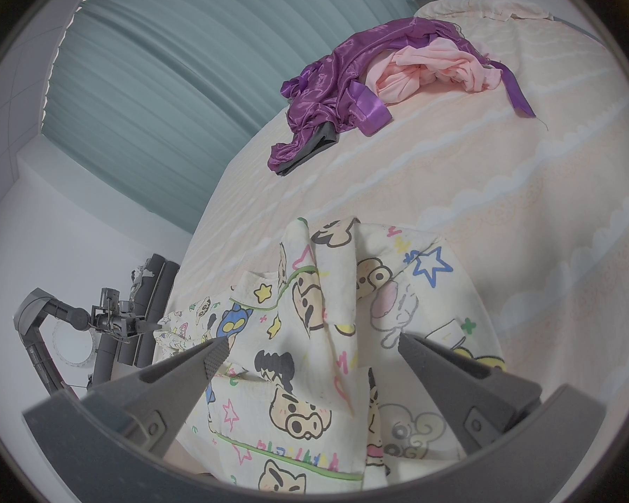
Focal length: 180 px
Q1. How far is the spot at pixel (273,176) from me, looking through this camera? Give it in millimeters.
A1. about 364 mm

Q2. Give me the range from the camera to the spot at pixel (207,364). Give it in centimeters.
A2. about 6.7 cm

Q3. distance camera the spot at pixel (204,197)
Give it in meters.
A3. about 1.727 m

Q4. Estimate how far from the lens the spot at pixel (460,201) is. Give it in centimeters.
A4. about 10.6 cm

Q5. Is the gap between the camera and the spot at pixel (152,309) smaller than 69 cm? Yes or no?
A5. no

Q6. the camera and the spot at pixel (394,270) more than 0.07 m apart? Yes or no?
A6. yes

